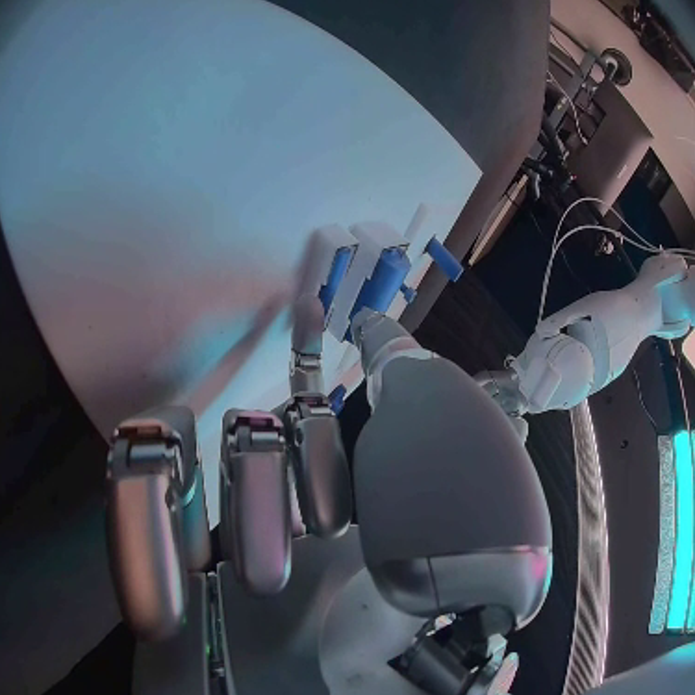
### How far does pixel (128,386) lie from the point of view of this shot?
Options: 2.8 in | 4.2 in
2.8 in

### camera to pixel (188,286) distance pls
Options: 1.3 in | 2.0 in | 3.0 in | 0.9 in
3.0 in

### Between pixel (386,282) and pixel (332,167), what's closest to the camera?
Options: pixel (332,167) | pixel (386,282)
pixel (332,167)

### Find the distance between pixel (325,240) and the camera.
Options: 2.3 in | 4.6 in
4.6 in

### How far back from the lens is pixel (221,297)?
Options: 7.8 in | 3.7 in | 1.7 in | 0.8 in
3.7 in

